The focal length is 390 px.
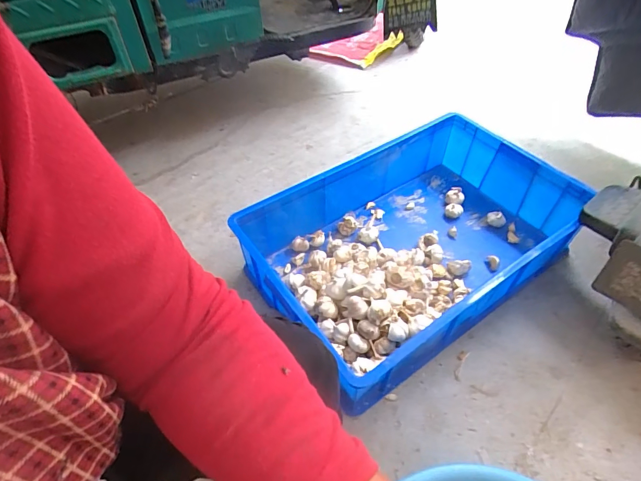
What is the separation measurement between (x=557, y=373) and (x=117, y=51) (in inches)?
43.46

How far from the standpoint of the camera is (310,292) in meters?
0.811

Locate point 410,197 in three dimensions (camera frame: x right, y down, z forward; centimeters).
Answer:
(24.5, -11.8, 106.6)

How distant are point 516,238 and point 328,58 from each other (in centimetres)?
97.4

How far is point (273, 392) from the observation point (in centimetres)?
24.8

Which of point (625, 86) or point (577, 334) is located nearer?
point (577, 334)

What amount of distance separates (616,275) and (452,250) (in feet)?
1.355

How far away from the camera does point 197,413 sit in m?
0.241

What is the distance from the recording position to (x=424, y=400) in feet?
2.421

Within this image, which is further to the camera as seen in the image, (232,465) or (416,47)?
(416,47)

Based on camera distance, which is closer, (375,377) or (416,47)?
(375,377)

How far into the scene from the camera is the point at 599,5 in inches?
41.67

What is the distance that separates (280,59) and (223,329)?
1345mm

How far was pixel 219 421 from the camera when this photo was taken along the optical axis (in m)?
0.237

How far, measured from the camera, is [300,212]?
961mm

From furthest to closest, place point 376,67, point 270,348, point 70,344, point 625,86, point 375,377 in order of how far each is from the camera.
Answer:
point 376,67 > point 625,86 > point 375,377 > point 270,348 > point 70,344

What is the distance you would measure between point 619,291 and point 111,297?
683 millimetres

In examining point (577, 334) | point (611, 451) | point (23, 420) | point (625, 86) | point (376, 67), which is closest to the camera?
point (23, 420)

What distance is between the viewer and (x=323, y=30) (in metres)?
1.121

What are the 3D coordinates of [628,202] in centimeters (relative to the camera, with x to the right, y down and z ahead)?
(59.9, -7.5, 76.4)

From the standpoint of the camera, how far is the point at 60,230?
0.179 metres

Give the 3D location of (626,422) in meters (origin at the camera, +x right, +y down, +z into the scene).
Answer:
(0.543, 0.323, 0.695)

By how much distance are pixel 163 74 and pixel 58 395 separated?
1.031 meters
